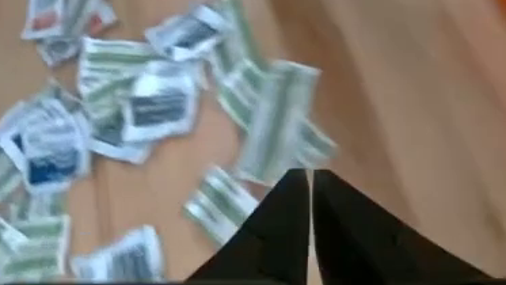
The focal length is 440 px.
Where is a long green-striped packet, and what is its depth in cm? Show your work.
Position in the image: (220, 205)
Edges: (201, 226), (237, 182)
Apparent size = sqrt((237 - 201)^2 + (226 - 182)^2) = 57 px
Physical size: about 3.4 cm
Depth = focal length * physical size / apparent size = 440 * 3.4 / 57 = 26.2 cm
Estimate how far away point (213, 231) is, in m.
0.26
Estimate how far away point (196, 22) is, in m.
0.31
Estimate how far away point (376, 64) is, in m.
0.29
